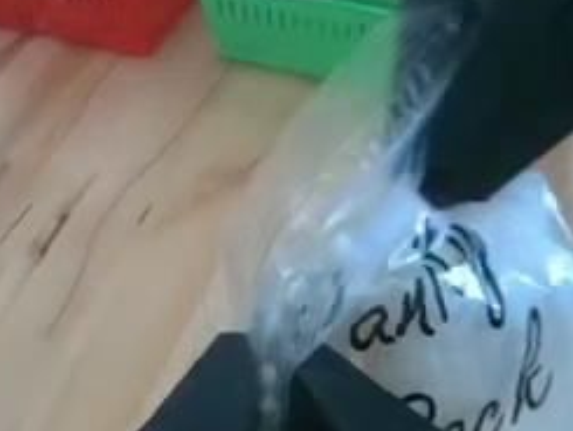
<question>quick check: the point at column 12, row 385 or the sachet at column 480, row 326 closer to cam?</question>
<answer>sachet at column 480, row 326</answer>
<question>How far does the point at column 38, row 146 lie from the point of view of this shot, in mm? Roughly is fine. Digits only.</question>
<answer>383</answer>
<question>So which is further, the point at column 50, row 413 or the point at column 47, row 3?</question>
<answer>point at column 47, row 3</answer>
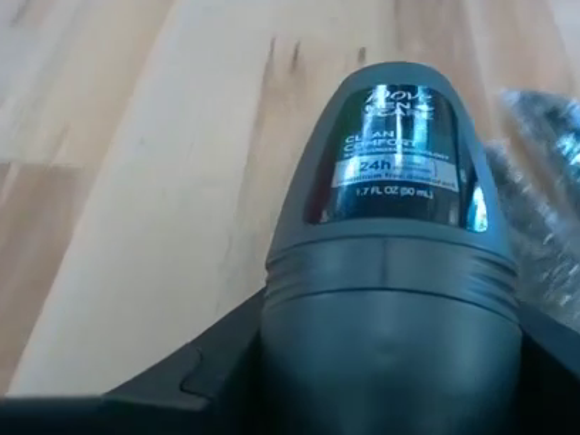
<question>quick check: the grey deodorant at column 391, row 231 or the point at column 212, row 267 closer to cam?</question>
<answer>grey deodorant at column 391, row 231</answer>
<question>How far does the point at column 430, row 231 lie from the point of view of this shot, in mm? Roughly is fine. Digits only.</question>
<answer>71</answer>
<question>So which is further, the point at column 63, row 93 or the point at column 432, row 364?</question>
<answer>point at column 63, row 93</answer>
